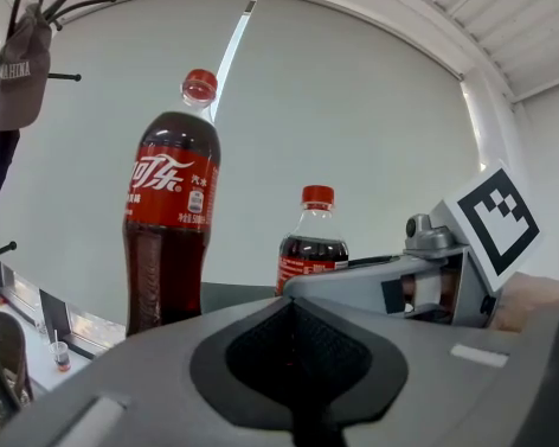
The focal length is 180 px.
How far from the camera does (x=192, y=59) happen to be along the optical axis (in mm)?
549

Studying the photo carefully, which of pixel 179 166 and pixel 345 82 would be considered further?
pixel 345 82

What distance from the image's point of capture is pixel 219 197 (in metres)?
0.570

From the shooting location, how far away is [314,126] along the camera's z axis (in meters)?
0.620

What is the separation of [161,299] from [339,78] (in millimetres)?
955

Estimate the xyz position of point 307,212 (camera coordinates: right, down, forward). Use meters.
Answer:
(0.024, -0.009, 0.154)

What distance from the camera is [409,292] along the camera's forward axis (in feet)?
0.301

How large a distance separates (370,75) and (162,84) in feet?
3.168

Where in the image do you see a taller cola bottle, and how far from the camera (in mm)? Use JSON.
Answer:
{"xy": [168, 217], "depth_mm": 97}

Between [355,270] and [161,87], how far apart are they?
0.882m

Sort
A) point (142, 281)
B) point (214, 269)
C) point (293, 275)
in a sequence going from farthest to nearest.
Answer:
point (214, 269), point (293, 275), point (142, 281)

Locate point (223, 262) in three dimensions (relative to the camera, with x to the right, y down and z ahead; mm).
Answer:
(-183, 128, 571)

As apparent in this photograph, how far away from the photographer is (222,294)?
1.008 feet

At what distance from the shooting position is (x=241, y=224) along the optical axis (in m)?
0.580

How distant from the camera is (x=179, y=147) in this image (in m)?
0.099

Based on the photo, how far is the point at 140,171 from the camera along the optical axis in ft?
0.307

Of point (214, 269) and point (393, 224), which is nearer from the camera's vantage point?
point (214, 269)

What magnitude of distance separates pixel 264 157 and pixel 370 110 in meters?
0.543
